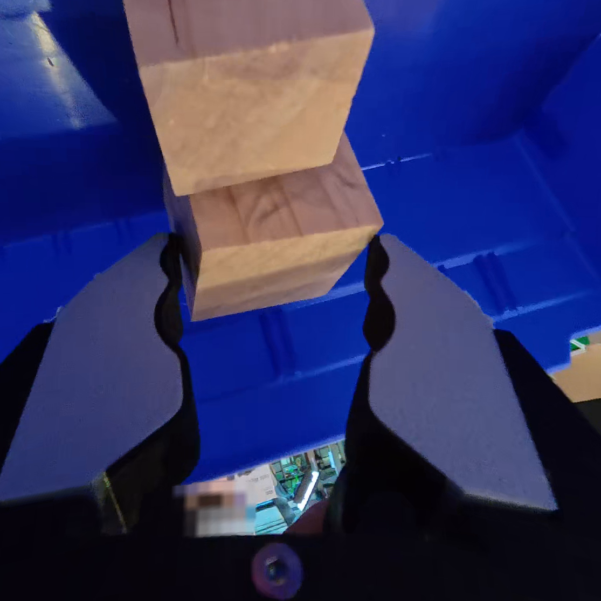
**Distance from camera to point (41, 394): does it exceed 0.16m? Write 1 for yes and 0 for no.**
0

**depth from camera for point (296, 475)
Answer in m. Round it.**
3.78m.

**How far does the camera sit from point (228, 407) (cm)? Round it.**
15cm.

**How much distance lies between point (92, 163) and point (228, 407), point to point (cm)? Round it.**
9cm.

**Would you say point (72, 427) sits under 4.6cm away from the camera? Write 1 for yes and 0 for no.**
0

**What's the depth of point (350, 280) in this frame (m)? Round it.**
0.17m.

